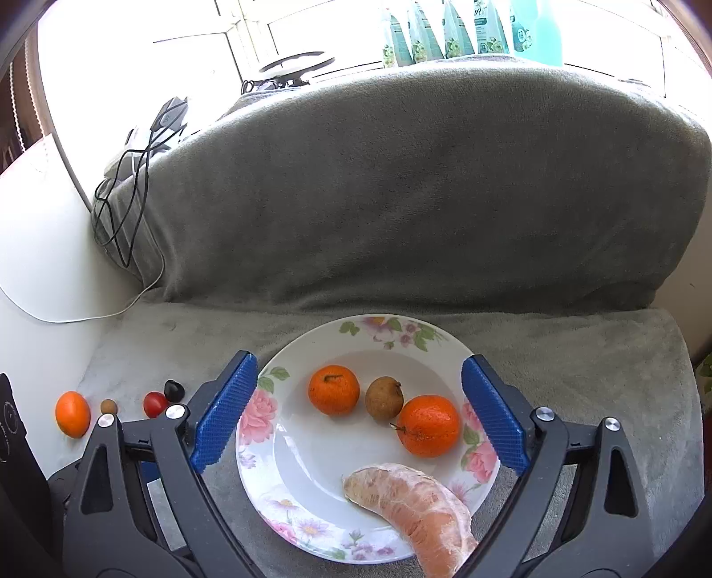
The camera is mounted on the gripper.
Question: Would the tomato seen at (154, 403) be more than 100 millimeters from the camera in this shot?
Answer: Yes

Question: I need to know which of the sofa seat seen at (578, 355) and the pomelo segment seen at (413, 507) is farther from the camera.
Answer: the sofa seat

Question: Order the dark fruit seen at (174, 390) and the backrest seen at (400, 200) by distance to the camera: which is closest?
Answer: The nearer one is the backrest.

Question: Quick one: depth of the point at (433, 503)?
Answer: Estimated at 9.7 centimeters.

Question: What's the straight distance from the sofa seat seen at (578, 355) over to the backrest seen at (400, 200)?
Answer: My estimate is 19.2 centimeters.

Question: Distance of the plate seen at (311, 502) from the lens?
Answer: It's roughly 13.5 centimeters from the lens.

